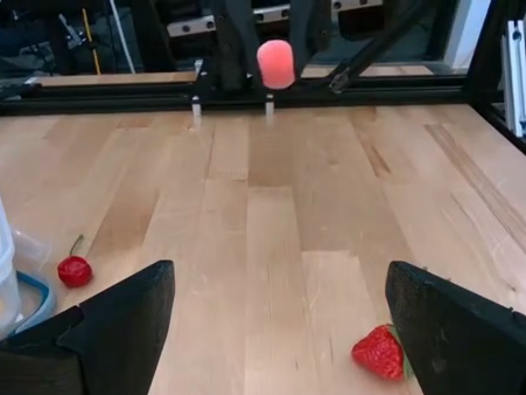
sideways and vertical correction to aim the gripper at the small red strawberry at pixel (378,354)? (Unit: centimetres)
right: 6.9, then down: 10.3

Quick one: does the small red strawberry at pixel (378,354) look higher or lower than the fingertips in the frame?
lower

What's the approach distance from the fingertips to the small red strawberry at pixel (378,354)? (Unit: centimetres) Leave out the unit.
9.0

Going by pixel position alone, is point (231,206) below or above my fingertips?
above

